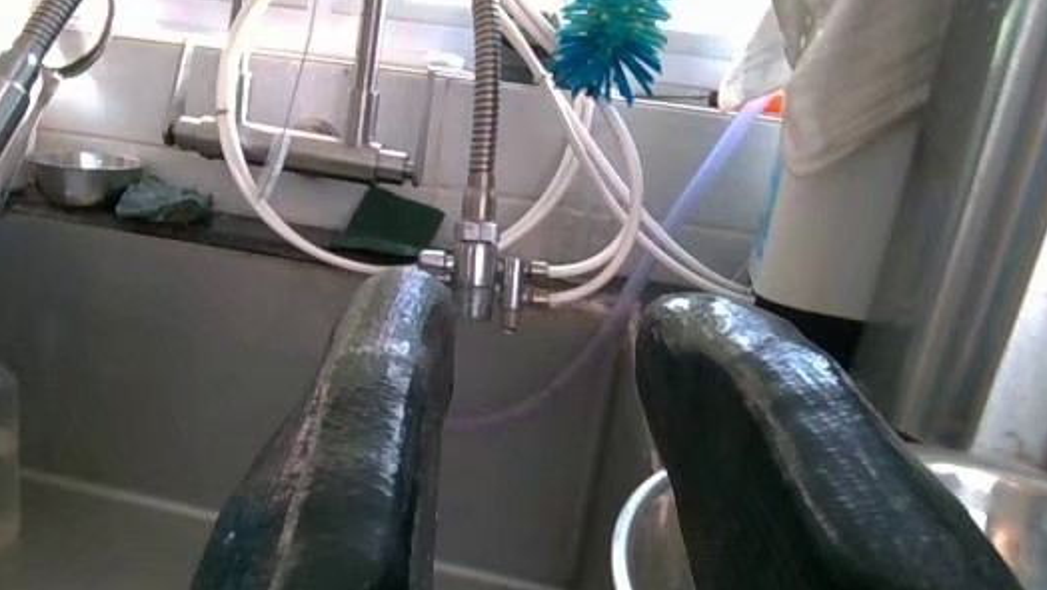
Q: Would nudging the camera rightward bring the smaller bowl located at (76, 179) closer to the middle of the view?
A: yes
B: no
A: B
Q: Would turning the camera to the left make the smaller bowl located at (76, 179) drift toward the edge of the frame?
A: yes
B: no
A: B
